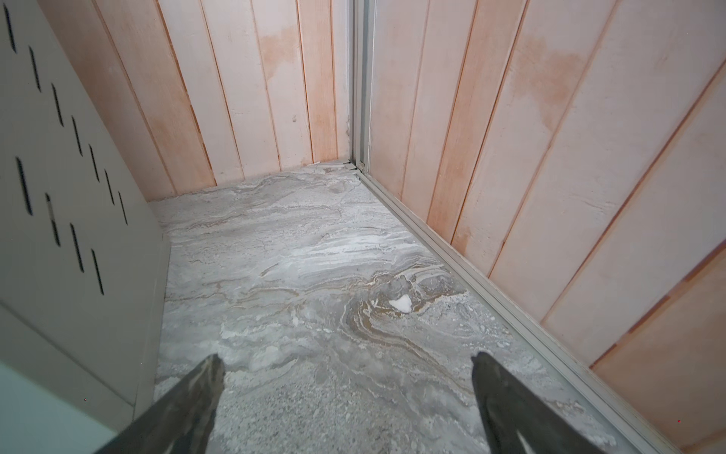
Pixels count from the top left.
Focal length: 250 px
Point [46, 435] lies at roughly 122 mm from the camera.
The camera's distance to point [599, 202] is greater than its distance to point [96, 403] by 77 mm.
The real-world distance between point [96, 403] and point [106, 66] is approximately 401 mm.
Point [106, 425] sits 136 mm from the camera.
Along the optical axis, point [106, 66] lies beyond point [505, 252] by 45 mm.
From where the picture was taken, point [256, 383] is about 195 mm away.
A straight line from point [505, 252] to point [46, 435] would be 379 mm long.
